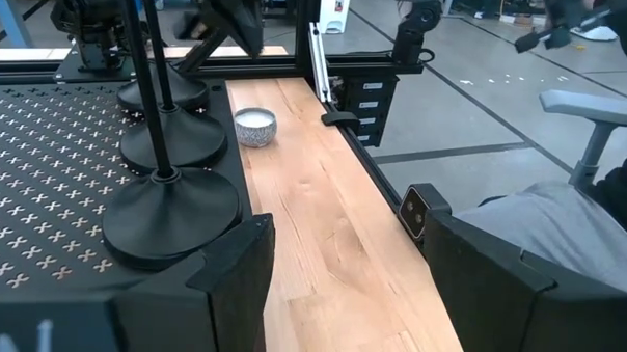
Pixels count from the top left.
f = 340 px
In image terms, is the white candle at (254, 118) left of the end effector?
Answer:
Yes.
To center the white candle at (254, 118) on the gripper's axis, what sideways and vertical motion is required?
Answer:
You'd move 10.7 centimeters to the left and 4.3 centimeters down.
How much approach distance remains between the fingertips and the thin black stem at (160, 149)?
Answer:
4.9 centimeters.
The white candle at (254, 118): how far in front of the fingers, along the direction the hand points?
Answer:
About 37.9 centimeters along the axis.
